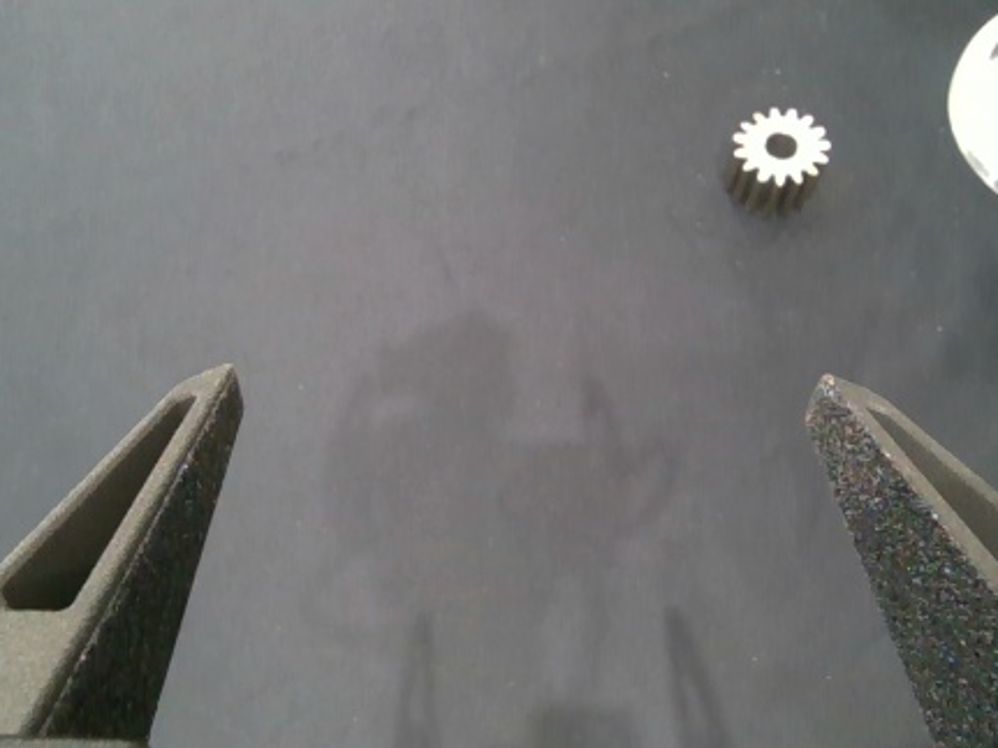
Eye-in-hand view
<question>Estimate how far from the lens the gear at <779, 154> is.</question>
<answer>About 13.8in</answer>
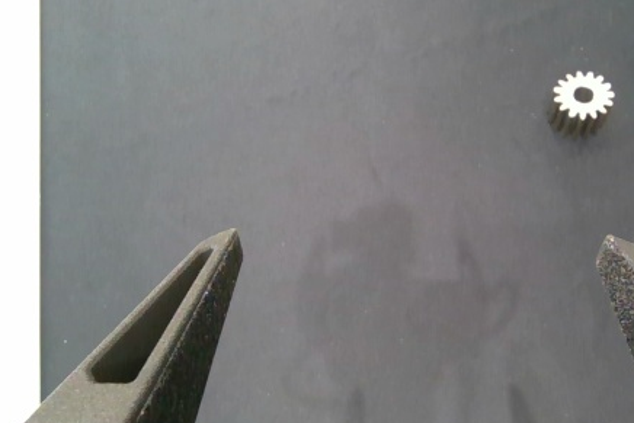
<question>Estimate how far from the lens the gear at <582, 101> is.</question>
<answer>About 13.7in</answer>
